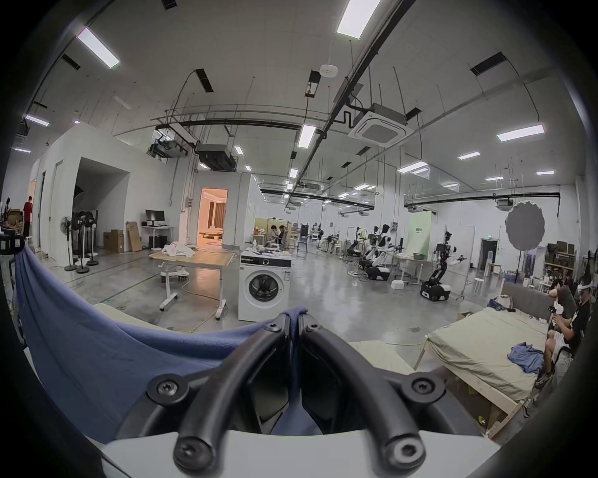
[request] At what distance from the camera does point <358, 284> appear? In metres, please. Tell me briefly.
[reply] From the viewpoint of this photo, point <358, 284> is 4.06 meters away.
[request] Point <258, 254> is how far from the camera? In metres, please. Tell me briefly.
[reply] Measured from the camera, point <258, 254> is 1.98 meters away.
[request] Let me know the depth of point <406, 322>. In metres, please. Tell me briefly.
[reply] The distance between the lens and point <406, 322> is 2.17 meters.
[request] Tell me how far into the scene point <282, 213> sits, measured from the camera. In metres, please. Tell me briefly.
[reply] The distance from the camera to point <282, 213> is 8.44 meters.
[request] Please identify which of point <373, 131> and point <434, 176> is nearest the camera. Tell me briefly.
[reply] The nearer to the camera, of point <373, 131> and point <434, 176>, is point <373, 131>.
